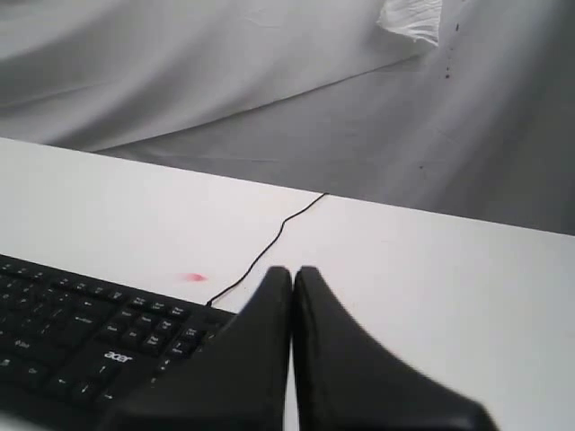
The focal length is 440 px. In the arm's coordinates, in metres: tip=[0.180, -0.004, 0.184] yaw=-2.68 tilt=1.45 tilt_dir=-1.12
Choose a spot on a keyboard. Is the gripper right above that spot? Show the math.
Keyboard: pixel (84, 340)
Going straight down, the gripper lands: below the picture
Error right in the picture ≈ -0.152 m
Error up in the picture ≈ 0.183 m
Picture right, in the arm's axes = (cos(yaw), sin(yaw)) = (cos(-2.68), sin(-2.68)) = (-0.895, -0.445)
Picture up, in the arm's axes = (-sin(yaw), cos(yaw)) = (0.445, -0.895)
Move = error right × picture right + error up × picture up = -0.152 × (-0.895, -0.445) + 0.183 × (0.445, -0.895) = (0.217, -0.096) m
Target = tip + move = (0.180, -0.004) + (0.217, -0.096) = (0.397, -0.100) m
Length of the move = √(0.217² + (-0.096)²) = 0.237 m
Lined up (within 0.02 m)? 0.237 ≥ 0.02, so no
